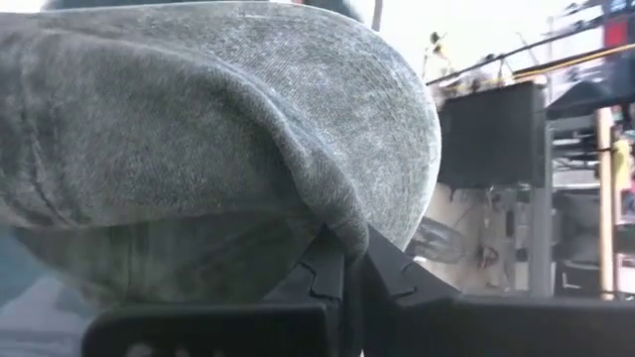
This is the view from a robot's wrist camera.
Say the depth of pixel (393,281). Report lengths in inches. Depth: 2.6 in.
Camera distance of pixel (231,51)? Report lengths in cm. Its depth is about 10.6 cm.
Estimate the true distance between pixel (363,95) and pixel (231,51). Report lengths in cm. ~4.9 cm
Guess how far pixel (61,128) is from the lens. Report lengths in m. Its depth is about 0.096 m.
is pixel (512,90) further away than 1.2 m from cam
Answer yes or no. yes
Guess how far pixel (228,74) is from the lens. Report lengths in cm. Depth: 9.1 cm.
